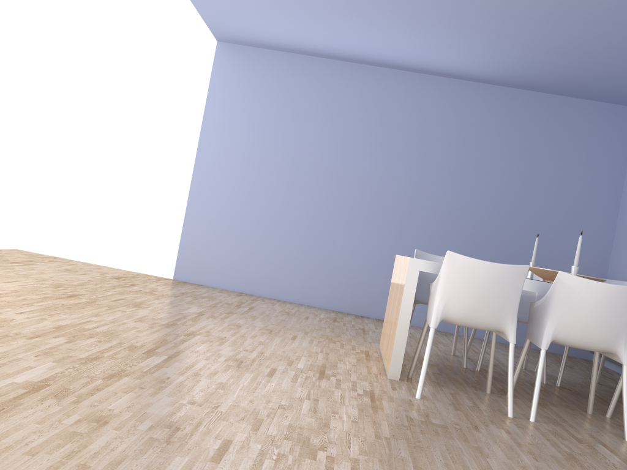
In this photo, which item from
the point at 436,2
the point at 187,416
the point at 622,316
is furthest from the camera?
the point at 436,2

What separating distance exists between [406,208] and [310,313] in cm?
157

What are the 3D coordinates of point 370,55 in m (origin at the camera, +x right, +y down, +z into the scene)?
(0.59, -1.86, 5.61)

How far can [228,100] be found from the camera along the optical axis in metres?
6.03

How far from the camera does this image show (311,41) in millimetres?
5535

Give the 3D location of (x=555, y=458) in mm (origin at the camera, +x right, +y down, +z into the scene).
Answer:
(1013, 936, 2272)

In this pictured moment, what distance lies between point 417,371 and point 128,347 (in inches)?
70.6

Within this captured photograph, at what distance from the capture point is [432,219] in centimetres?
584

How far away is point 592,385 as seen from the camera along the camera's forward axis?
3.19 meters

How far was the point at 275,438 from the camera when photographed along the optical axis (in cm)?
193

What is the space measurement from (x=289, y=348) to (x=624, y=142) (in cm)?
442

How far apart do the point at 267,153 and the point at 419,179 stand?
1.67 m

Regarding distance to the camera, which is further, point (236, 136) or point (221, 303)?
point (236, 136)

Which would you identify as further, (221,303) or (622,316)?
(221,303)

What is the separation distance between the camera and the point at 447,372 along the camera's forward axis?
12.0 ft

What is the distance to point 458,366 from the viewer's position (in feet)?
13.0

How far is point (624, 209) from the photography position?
220 inches

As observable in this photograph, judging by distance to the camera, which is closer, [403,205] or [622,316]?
[622,316]

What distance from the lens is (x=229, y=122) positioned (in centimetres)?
602

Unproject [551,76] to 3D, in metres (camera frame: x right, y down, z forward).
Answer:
(2.32, -1.54, 5.29)

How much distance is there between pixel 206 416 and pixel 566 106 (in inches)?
207

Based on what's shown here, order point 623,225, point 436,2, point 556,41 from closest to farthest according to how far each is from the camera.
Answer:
point 436,2, point 556,41, point 623,225

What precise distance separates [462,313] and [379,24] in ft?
9.78
